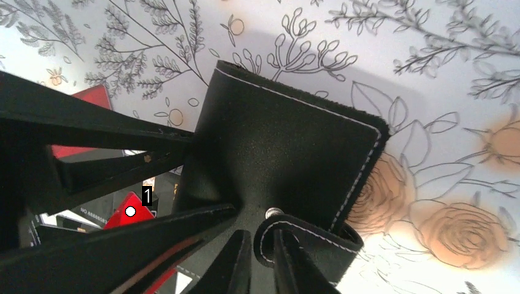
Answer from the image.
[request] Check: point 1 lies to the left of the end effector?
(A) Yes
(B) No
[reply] (A) Yes
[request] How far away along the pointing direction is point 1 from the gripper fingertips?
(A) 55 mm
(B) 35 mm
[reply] (A) 55 mm
